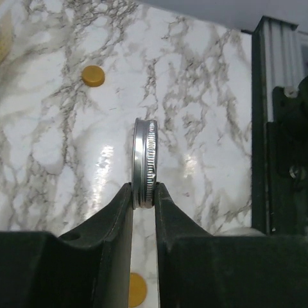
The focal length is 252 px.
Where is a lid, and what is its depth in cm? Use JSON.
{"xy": [145, 164], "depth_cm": 12.5}
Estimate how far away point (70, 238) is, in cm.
7.2
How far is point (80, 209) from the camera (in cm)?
35.7
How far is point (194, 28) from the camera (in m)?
0.56
